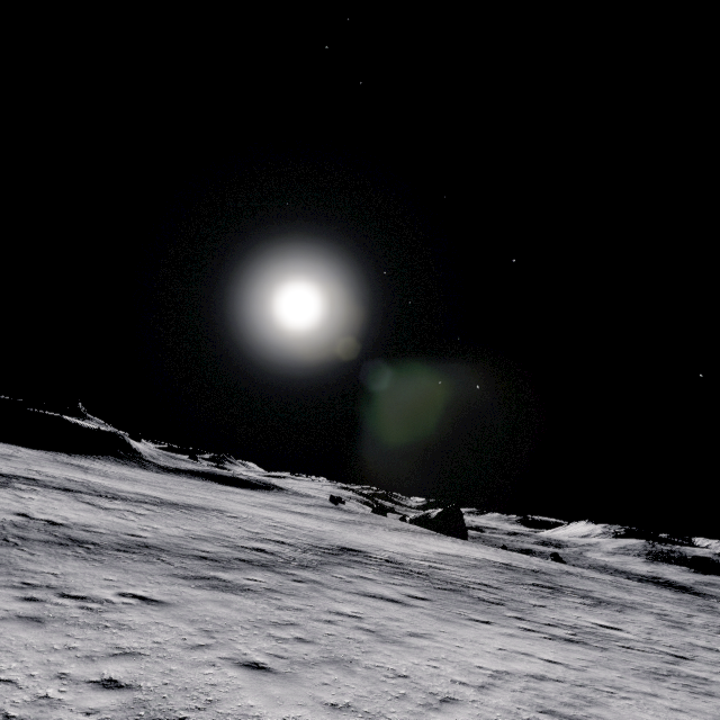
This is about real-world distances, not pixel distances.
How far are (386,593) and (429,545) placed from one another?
25.5m

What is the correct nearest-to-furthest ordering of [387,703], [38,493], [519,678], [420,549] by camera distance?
[387,703] < [519,678] < [38,493] < [420,549]

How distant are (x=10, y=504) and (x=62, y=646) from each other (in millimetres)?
15358

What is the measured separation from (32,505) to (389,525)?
43.2 metres

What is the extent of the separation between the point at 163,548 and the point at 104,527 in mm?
3756

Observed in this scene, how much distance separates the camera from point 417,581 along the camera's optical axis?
18.4 meters

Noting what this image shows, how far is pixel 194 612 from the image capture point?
8641mm

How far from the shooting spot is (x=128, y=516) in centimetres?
1934

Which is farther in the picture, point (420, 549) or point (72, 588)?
point (420, 549)

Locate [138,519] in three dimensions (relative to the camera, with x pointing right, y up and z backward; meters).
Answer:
(-11.86, -8.54, -19.31)

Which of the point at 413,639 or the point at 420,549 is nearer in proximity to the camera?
the point at 413,639

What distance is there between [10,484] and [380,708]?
26655mm

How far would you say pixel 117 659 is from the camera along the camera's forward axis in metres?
5.94

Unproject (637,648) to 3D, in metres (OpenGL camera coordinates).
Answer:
(10.74, -11.17, -13.94)

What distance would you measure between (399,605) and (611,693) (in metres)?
6.42

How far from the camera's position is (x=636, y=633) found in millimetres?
16594

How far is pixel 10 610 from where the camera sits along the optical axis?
6953 millimetres

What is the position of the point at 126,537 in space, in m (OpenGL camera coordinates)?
(-9.75, -7.40, -15.03)

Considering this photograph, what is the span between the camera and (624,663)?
11641mm

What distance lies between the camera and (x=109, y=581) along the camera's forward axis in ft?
31.8

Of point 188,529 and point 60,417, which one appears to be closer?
point 188,529

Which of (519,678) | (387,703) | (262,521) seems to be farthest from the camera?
(262,521)

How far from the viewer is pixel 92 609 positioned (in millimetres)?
7727
